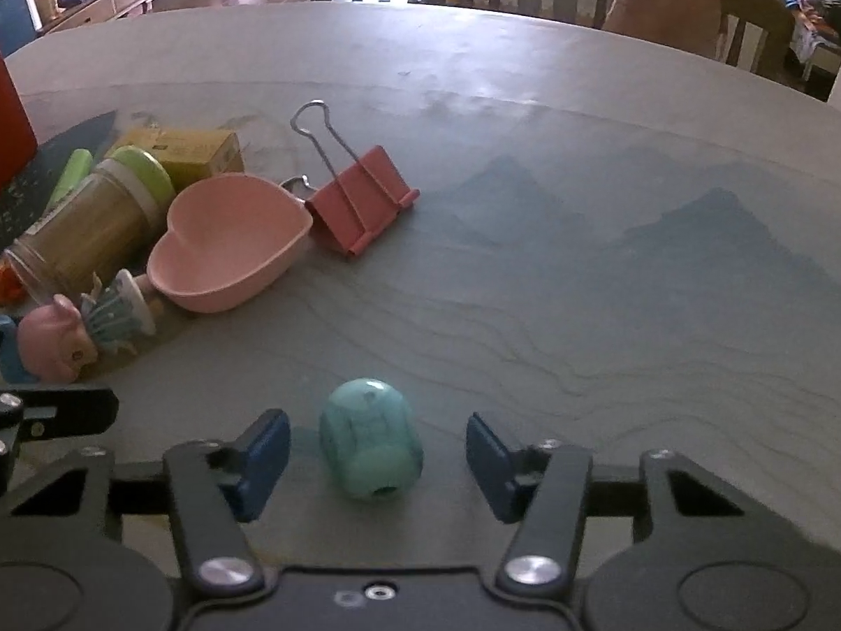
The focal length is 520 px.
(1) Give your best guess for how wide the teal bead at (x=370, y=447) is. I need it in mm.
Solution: 28 millimetres.
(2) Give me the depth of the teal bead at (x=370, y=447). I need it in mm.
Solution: 144 millimetres.
